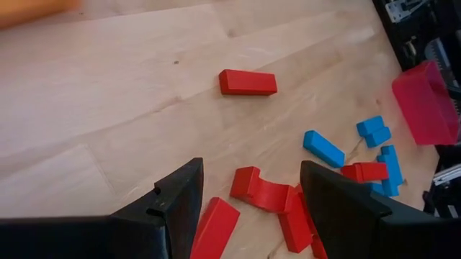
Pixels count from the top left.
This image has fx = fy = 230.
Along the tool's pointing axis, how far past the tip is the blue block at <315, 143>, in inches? 7.8 in
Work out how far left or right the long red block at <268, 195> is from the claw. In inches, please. 1.1 in to the right
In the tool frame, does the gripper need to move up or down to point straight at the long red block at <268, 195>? Down
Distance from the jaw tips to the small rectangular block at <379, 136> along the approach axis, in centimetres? 30.8 cm
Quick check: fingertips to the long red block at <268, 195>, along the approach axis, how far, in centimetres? 11.5 cm
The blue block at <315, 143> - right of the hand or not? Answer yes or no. Yes
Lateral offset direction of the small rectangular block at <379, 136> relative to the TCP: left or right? Right
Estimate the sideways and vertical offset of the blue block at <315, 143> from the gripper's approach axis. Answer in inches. 4.1 in to the right, 2.7 in down
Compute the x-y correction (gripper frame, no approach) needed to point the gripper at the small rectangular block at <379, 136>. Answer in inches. 10.4 in to the right, 3.9 in down
